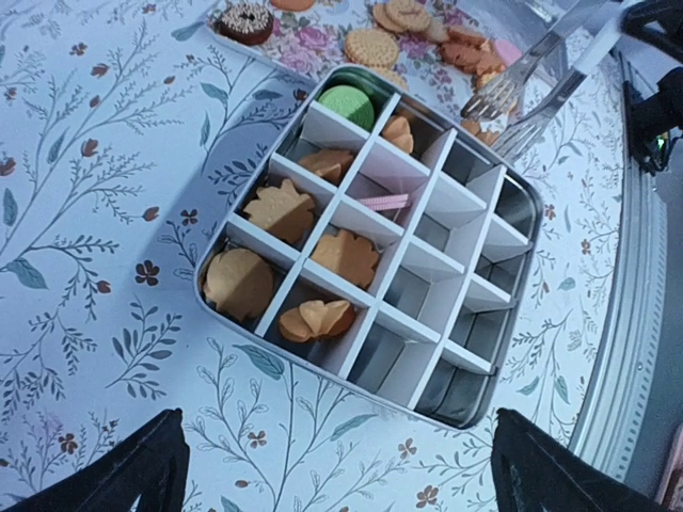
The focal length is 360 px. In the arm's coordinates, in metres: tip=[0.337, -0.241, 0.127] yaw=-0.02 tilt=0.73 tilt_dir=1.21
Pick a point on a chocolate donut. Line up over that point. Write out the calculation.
Chocolate donut: at (245, 24)
Going straight down, the gripper lands at: (280, 380)
Error right in the image ~ -0.044 m
Error up in the image ~ 0.263 m
Image right, in the arm's axes = (cos(yaw), sin(yaw)) = (cos(-0.02), sin(-0.02)) = (1.000, -0.020)
Image up, in the arm's axes = (-sin(yaw), cos(yaw)) = (0.020, 1.000)
Move = error right * image right + error up * image up = -0.044 * (1.000, -0.020) + 0.263 * (0.020, 1.000) = (-0.039, 0.264) m
Goal = tip + move = (0.337, -0.241) + (-0.039, 0.264) = (0.298, 0.023) m
Length of the move = sqrt((-0.039)**2 + 0.264**2) = 0.267 m
Lined up already (within 0.02 m)? 0.267 >= 0.02, so no
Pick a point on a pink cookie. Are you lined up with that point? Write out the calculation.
Pink cookie: at (508, 52)
Going straight down, the gripper lands at: (280, 380)
Error right in the image ~ 0.226 m
Error up in the image ~ 0.317 m
Image right, in the arm's axes = (cos(yaw), sin(yaw)) = (cos(-0.02), sin(-0.02)) = (1.000, -0.020)
Image up, in the arm's axes = (-sin(yaw), cos(yaw)) = (0.020, 1.000)
Move = error right * image right + error up * image up = 0.226 * (1.000, -0.020) + 0.317 * (0.020, 1.000) = (0.232, 0.312) m
Goal = tip + move = (0.337, -0.241) + (0.232, 0.312) = (0.569, 0.071) m
Length of the move = sqrt(0.232**2 + 0.312**2) = 0.389 m
Lined up (within 0.02 m)? 0.389 >= 0.02, so no
